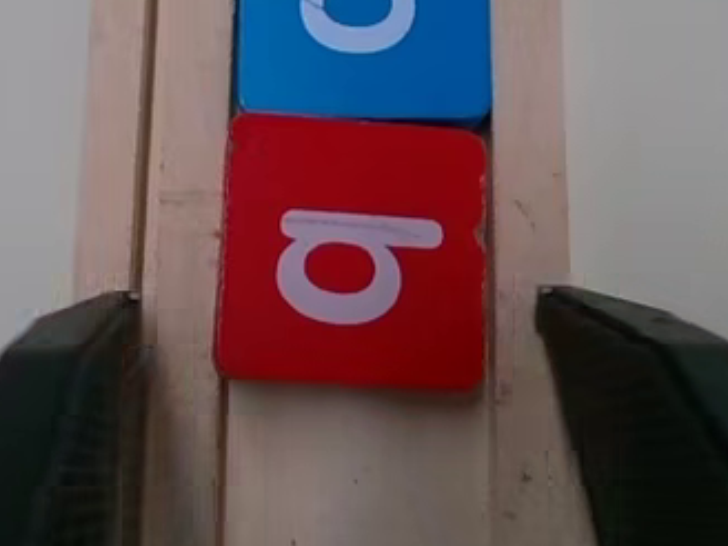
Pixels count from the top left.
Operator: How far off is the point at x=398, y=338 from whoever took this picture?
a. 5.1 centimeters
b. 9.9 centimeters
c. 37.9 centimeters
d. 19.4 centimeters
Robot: b. 9.9 centimeters
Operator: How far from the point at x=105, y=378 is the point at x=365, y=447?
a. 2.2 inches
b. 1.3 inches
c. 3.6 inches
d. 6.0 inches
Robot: b. 1.3 inches
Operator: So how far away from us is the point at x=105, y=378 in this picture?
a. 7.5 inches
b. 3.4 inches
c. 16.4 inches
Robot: b. 3.4 inches
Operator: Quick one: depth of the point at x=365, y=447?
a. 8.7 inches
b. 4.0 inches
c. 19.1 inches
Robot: b. 4.0 inches
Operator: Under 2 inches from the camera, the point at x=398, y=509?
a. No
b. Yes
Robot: a. No
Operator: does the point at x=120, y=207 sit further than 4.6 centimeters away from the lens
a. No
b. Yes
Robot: b. Yes
